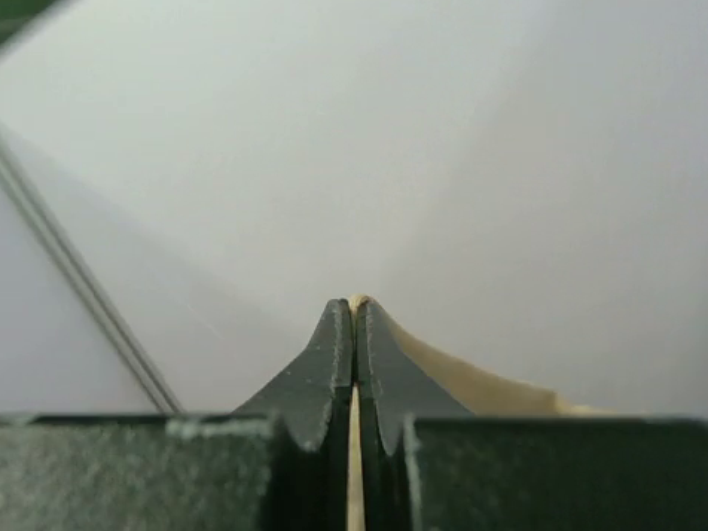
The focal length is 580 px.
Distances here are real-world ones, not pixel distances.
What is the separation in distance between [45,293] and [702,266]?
3.085ft

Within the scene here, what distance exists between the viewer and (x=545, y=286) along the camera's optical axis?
2.270 ft

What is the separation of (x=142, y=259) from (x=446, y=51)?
574mm

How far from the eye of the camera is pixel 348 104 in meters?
0.654

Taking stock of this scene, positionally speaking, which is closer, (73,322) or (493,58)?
(493,58)

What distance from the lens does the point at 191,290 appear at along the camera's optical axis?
0.910 m

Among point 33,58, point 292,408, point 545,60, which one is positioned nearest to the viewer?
point 292,408

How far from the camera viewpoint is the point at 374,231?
2.408 ft

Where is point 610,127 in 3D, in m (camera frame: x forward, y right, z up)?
(0.571, 0.257, 0.138)

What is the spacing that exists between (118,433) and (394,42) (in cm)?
61.8

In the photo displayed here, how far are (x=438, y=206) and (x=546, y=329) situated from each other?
209mm

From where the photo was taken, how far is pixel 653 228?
611 millimetres

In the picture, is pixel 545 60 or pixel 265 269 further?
pixel 265 269

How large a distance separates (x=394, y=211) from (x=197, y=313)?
39.9cm

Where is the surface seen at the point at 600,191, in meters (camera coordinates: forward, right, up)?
(0.609, 0.261, 0.079)

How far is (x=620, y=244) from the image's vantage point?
0.632m

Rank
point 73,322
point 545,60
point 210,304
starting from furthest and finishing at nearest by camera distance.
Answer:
point 73,322
point 210,304
point 545,60

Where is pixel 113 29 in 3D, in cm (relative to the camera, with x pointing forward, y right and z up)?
(70.5, -29.6, 29.2)

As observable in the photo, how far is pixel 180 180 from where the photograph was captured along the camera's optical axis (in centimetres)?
79.8

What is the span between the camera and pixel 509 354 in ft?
2.508

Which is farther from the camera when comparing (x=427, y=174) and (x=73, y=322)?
(x=73, y=322)

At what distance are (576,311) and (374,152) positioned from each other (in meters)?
0.307

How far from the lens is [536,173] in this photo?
62.2 cm
